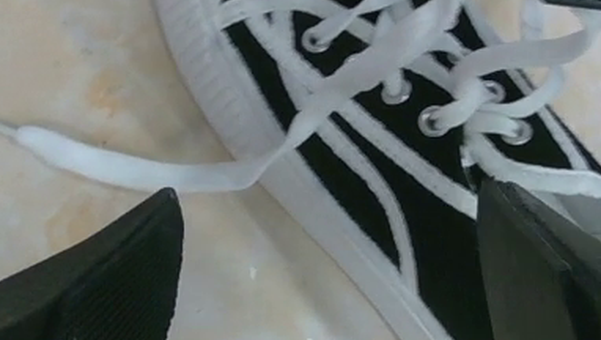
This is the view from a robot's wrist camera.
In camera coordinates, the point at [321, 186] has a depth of 21.3 centimeters.
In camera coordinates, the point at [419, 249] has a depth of 20.0 centimeters.
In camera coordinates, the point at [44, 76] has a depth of 22.8 centimeters.
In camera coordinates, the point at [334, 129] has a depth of 20.5 centimeters.
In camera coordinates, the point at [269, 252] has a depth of 24.4 centimeters.
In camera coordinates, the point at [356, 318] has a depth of 25.1 centimeters.
